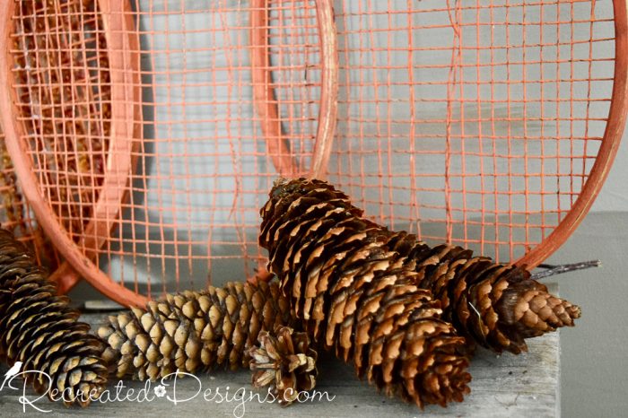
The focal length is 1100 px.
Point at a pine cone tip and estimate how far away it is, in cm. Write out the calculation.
Position in the image: (283, 363)
Edge pixels: (274, 332), (295, 399)
Span in the image = sqrt((295 - 274)^2 + (399 - 332)^2) = 70 px
Actual span ≈ 3.6 cm
Depth = focal length * actual span / span in the image = 1100 * 3.6 / 70 = 56.6 cm
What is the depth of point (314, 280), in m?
0.547
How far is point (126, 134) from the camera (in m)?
0.693
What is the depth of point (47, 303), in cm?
59.5
